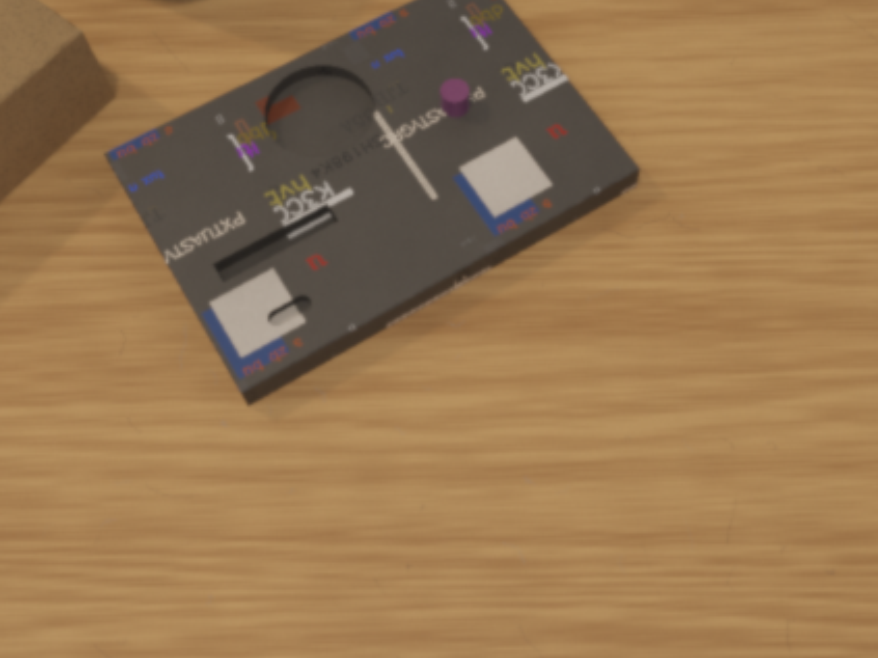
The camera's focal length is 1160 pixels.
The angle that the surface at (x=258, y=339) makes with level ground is 0 deg.
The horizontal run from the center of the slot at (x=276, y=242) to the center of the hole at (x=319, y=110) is 5.0 cm.
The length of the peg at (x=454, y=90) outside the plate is 0.9 cm.
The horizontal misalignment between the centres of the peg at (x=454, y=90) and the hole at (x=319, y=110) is 4.5 cm.
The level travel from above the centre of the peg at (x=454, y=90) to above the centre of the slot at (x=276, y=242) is 7.5 cm.
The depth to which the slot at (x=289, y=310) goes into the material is 0.4 cm.
